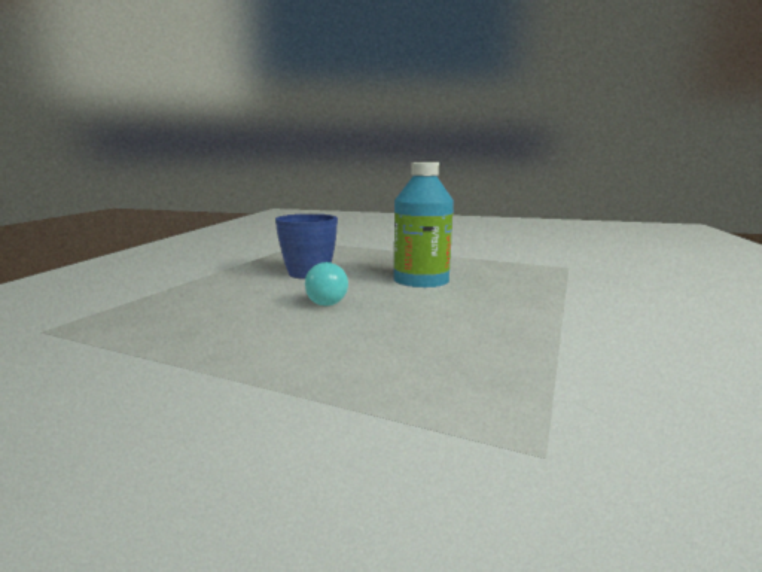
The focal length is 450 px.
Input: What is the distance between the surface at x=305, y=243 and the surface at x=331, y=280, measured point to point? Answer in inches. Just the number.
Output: 4.2
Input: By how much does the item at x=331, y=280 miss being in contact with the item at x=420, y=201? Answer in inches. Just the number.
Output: 3.3
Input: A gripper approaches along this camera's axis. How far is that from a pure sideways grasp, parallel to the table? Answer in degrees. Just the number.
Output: 17
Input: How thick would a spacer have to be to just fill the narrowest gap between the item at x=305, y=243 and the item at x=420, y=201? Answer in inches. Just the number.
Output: 2.7
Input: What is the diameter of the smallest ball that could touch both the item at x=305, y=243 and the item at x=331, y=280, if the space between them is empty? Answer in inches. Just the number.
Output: 2.6
